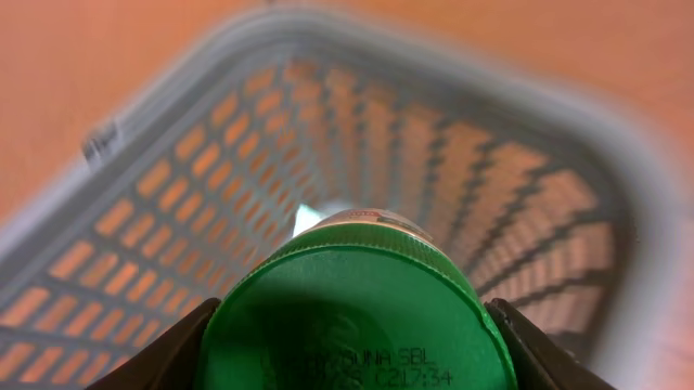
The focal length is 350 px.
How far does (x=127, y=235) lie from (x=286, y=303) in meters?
0.238

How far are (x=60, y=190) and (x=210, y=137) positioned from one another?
0.100 meters

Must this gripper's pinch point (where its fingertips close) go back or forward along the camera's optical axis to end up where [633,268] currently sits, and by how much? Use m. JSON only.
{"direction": "forward", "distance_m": 0.049}

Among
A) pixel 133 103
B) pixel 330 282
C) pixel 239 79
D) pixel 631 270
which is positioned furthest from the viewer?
pixel 239 79

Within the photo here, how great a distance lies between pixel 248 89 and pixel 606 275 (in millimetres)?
251

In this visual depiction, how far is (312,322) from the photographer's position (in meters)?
0.066

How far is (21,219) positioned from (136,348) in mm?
160

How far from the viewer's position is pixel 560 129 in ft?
0.566

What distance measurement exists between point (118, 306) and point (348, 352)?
0.283 meters

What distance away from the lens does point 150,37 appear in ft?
1.484

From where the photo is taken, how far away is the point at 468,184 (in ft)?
0.840

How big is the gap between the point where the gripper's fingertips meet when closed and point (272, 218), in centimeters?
29.5

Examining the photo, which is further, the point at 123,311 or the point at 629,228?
the point at 123,311

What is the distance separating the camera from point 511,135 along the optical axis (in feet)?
0.642

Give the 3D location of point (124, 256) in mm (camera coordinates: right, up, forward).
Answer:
(-166, -45, 259)

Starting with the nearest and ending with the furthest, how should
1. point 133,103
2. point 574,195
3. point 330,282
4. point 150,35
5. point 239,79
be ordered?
point 330,282
point 574,195
point 133,103
point 239,79
point 150,35

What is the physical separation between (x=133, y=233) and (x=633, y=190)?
303mm

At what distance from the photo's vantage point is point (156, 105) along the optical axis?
0.752ft

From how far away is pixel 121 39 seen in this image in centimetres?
42.8

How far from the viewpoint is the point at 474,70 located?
190mm

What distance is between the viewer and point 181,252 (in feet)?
0.984

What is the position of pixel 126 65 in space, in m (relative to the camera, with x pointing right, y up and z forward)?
(-0.282, 0.166, 0.443)

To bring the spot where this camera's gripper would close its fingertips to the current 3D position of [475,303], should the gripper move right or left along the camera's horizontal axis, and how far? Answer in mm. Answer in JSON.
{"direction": "right", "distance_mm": 24}

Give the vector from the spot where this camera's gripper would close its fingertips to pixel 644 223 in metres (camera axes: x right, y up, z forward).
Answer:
(0.127, 0.022, 0.052)

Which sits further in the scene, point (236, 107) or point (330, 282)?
point (236, 107)

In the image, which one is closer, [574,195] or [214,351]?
[214,351]

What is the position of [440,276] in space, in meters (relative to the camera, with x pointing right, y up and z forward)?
(0.017, -0.015, 0.064)
